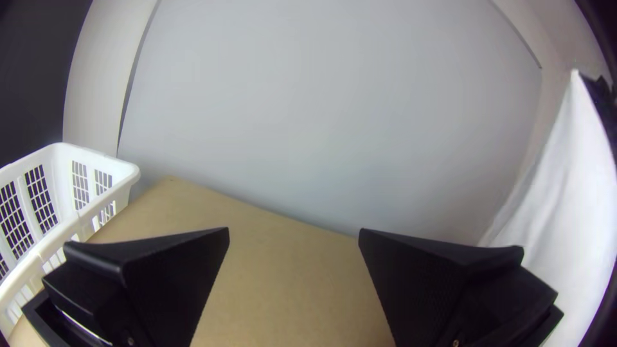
Next: depth of point (465, 182) minus depth of point (242, 218).
Answer: about 221 mm
delta depth point (431, 62) vs point (373, 318)?
Answer: about 250 mm
Please identify which of point (329, 42) and point (116, 224) is nearest the camera.
Answer: point (116, 224)
Find the real distance, not the image one, between point (431, 62) and point (116, 224).
Answer: about 974 mm
Please estimate how far point (373, 318) lies from point (242, 218).
Answer: about 354 mm
Give me the depth of point (439, 116).
Answer: about 641 mm
